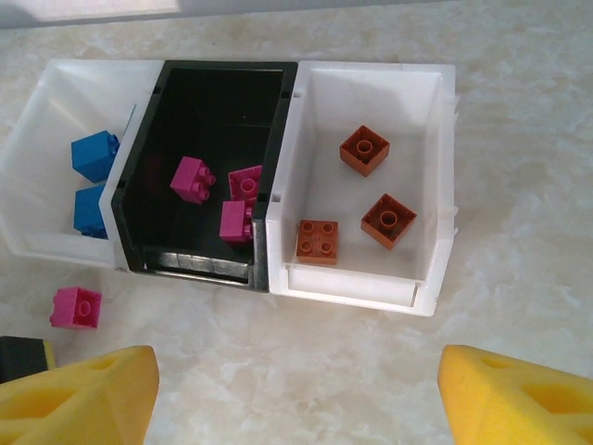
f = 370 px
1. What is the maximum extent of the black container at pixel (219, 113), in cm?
Around 18.1 cm, longest side.
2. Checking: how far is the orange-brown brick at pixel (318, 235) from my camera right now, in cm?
The depth is 29.4 cm.
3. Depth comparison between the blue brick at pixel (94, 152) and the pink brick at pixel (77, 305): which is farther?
The blue brick sits farther back.
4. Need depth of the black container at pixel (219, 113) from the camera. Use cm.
I'd estimate 35.6 cm.
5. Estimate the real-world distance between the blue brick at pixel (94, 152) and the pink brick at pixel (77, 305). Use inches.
I'd say 5.8 in.
